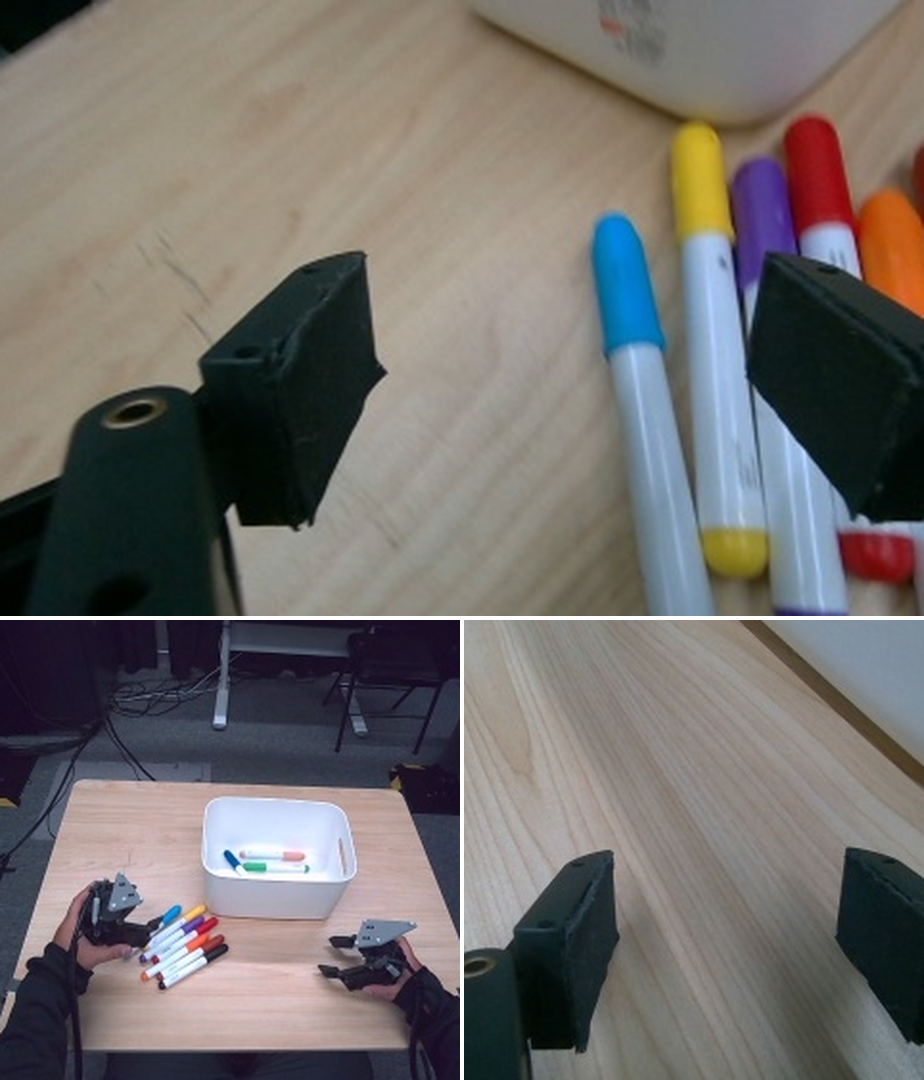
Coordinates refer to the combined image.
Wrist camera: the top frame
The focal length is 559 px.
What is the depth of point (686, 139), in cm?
18.5
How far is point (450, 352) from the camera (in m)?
0.18
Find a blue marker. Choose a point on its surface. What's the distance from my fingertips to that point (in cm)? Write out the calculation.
Where the fingertips would meet: pixel (553, 283), depth ~ 10.8 cm
Blue marker: pixel (648, 386), depth ~ 14.4 cm
Forward = object depth - fingertip depth = 14.4 - 10.8 = 3.6 cm
Right of the fingertips ~ 2.6 cm
Down from the fingertips ~ 2.5 cm
Straight-line distance = sqrt(forward**2 + right**2 + down**2) = sqrt(3.6**2 + 2.6**2 + 2.5**2) = 5.1 cm
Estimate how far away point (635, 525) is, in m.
0.14
